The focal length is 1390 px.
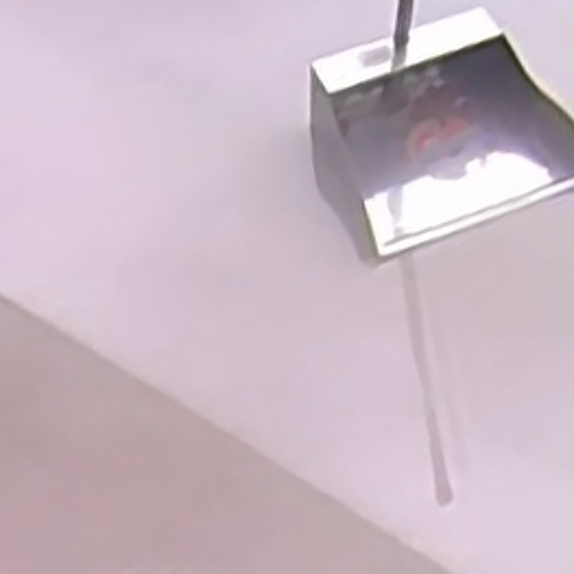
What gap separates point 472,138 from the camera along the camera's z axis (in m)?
1.658

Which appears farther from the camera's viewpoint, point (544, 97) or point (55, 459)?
point (544, 97)

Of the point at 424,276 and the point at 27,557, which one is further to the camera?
the point at 424,276

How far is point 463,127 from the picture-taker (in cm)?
166.3

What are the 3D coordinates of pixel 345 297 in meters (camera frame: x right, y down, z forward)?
(0.070, 0.013, 1.668)

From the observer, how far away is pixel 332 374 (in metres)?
1.714

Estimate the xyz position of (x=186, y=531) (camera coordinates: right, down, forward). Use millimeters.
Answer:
(-95, 230, 1350)

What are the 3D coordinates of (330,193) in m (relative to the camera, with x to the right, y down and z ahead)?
(0.055, -0.117, 1.745)

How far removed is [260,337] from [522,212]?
1.271ft

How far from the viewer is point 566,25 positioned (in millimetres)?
2001

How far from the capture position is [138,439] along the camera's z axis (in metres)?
1.387

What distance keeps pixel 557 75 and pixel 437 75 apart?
14.08 inches

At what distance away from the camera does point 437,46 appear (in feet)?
5.492

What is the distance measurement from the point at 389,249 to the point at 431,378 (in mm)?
175

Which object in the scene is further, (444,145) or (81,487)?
(444,145)

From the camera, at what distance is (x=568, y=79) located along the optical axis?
1.991m

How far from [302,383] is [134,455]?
0.392m

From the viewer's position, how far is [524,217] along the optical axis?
162.2 cm

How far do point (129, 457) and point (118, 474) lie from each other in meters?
0.019

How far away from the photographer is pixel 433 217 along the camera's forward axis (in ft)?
5.334

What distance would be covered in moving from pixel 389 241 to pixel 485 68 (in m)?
0.247
